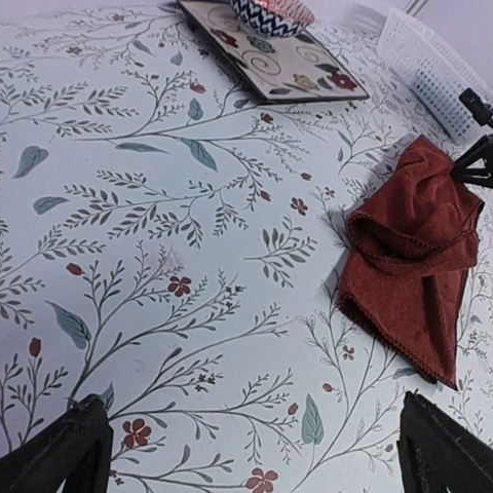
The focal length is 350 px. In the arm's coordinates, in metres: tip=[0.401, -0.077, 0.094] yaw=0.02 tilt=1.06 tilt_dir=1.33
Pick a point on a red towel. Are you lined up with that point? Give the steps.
Red towel: at (433, 251)
Where the gripper would land if lowered vertically: (181, 424)
Offset right in the picture ~ 0.184 m
Offset up in the picture ~ 0.127 m
Picture right, in the arm's axes = (cos(yaw), sin(yaw)) = (cos(0.02), sin(0.02)) = (1.000, 0.020)
Picture up, in the arm's axes = (-sin(yaw), cos(yaw)) = (-0.020, 1.000)
Move = offset right * picture right + offset up * picture up = 0.184 * (1.000, 0.020) + 0.127 * (-0.020, 1.000) = (0.181, 0.131) m
Goal = tip + move = (0.401, -0.077) + (0.181, 0.131) = (0.582, 0.054) m
Length of the move = sqrt(0.181**2 + 0.131**2) = 0.223 m
Lined up (within 0.02 m)? 0.223 >= 0.02, so no
